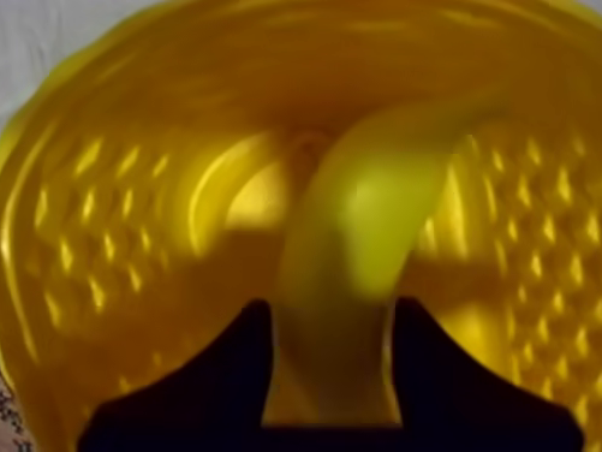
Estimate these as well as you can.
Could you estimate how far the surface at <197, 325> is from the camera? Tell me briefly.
It's about 20.1 centimeters away.

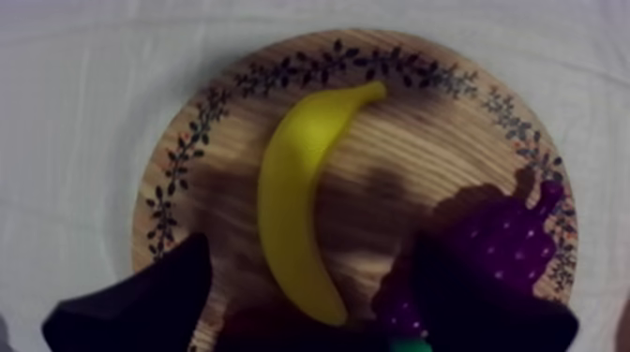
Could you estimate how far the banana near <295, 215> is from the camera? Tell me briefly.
It's about 19.5 centimeters away.

